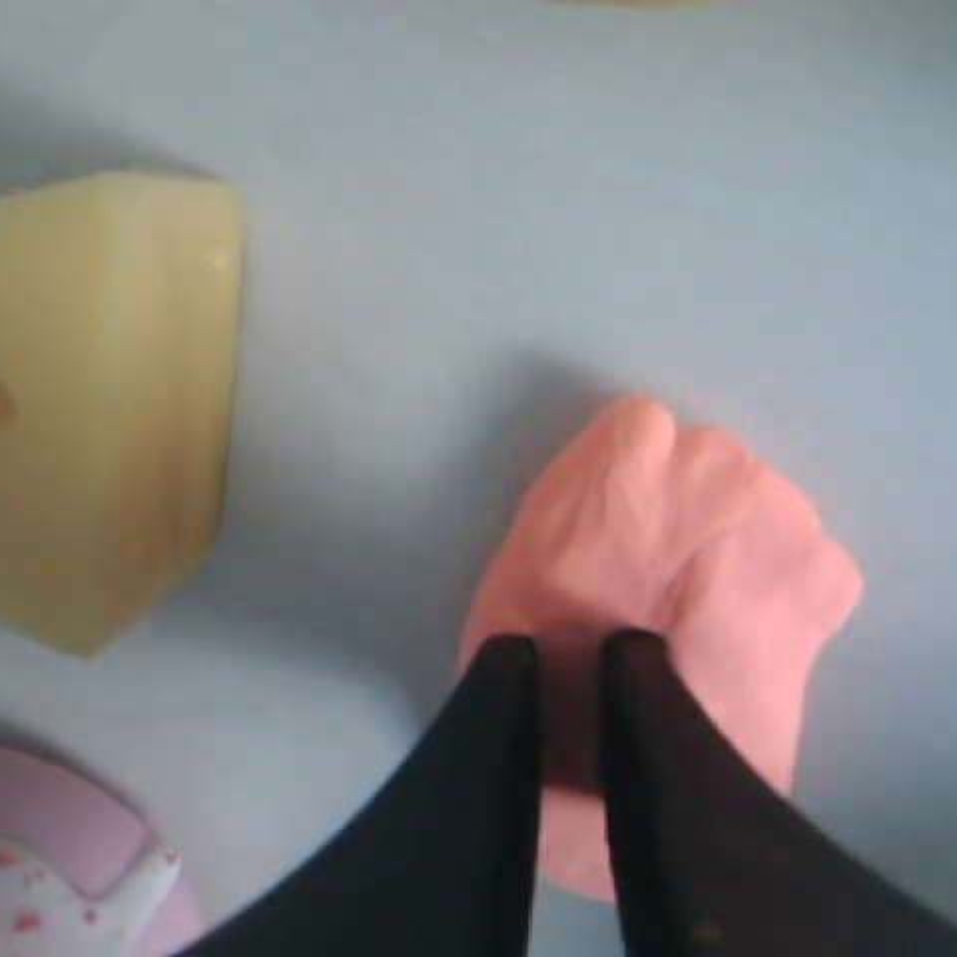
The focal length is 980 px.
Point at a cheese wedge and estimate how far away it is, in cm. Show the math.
Pixel: (84, 298)
Edges: (85, 180), (85, 654)
Span in the image = 654 - 180 = 474 px
Real span ≈ 5.4 cm
Depth = focal length · real span / span in the image = 980 · 5.4 / 474 = 11.2 cm
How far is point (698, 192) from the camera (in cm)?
12.4
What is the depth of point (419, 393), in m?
0.136
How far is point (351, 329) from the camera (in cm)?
13.4
